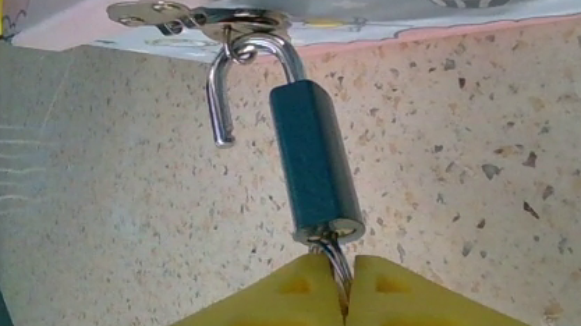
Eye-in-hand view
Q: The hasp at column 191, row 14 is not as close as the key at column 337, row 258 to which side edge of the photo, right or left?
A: right
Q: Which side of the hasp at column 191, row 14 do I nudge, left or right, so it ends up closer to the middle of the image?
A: left
